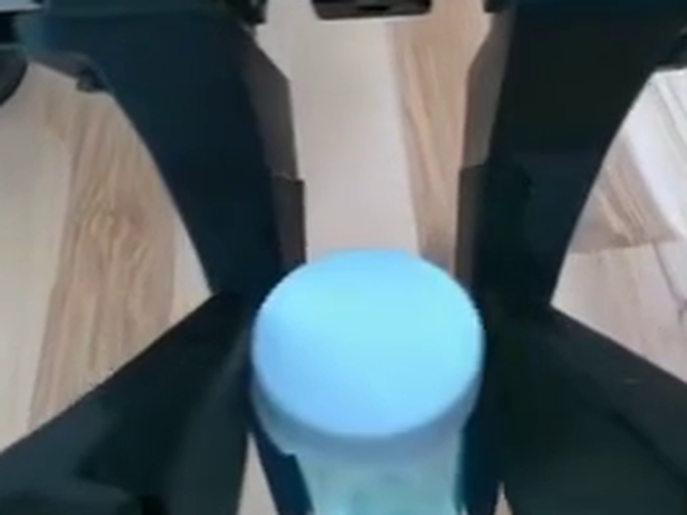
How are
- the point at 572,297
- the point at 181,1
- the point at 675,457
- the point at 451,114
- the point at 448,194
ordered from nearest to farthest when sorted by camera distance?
the point at 675,457 → the point at 181,1 → the point at 572,297 → the point at 448,194 → the point at 451,114

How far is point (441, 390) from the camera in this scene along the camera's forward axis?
9.0 centimetres

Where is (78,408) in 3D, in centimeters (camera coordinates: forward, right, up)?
(7.1, -2.3, -1.3)

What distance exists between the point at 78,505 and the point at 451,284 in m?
0.061

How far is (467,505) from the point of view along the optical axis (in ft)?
0.402

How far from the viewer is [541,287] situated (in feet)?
0.367

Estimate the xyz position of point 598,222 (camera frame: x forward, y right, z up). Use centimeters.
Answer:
(28.8, 8.5, 1.2)

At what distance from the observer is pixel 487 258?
112 mm

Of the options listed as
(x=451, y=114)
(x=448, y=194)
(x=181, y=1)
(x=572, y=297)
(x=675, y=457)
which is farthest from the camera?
(x=451, y=114)

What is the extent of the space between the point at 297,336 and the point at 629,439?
39 millimetres

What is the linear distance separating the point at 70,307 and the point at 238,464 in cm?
22.2

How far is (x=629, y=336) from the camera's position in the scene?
0.263 metres

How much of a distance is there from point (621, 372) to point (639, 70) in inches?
1.58

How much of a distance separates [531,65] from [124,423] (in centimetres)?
6.4

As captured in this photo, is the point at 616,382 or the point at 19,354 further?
the point at 19,354

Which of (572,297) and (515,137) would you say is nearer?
(515,137)

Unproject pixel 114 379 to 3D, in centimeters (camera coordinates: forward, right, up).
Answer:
(7.7, -2.1, -1.1)

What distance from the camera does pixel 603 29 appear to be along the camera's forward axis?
9.8 cm

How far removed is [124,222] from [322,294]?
0.230 m

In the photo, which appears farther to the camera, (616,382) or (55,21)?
(55,21)

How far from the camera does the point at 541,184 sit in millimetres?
109

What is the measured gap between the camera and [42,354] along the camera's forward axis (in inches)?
11.25

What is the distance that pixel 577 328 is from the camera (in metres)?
0.094
